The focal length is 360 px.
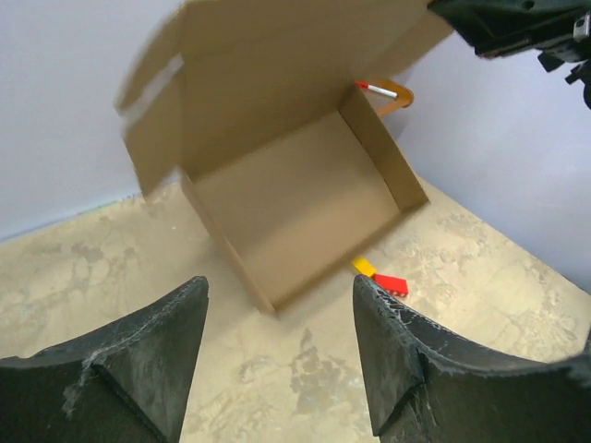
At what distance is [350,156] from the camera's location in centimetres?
55.5

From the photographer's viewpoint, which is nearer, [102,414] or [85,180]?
[102,414]

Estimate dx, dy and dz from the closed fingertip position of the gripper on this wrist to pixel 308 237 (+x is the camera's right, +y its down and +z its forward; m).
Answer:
(0.020, -0.007, 0.354)

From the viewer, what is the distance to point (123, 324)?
0.301 feet

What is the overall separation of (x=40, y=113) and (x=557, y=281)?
0.945m

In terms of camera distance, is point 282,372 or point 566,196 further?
point 566,196

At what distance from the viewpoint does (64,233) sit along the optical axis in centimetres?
53.0

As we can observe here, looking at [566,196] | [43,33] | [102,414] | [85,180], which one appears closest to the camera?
[102,414]

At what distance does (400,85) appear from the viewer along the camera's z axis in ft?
2.642

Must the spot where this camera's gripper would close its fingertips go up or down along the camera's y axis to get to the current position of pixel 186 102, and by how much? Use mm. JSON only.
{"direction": "up", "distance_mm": 122}

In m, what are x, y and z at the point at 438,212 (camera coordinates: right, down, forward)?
(0.308, -0.026, 0.799)

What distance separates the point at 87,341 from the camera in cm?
8.0

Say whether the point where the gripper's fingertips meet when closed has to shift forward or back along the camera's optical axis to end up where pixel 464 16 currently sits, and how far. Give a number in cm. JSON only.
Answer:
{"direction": "forward", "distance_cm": 18.2}

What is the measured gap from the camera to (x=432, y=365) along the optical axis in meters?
0.065

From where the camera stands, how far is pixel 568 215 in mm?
742

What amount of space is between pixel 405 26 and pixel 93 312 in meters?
0.499

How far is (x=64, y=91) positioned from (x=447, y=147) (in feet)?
2.526

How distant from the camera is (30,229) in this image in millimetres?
522

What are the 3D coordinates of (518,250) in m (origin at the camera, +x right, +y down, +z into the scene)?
(0.476, 0.057, 0.775)

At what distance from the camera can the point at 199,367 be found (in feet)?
1.458

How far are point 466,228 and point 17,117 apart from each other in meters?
0.807

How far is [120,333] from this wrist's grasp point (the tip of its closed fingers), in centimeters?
7.2

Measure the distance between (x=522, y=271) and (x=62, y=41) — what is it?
85.8 centimetres

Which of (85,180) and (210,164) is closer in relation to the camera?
(210,164)

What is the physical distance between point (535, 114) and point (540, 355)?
1.514ft

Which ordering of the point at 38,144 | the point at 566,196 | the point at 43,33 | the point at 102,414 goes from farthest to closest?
1. the point at 566,196
2. the point at 38,144
3. the point at 43,33
4. the point at 102,414

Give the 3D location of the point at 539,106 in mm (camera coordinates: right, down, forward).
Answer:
(475, -234, 704)
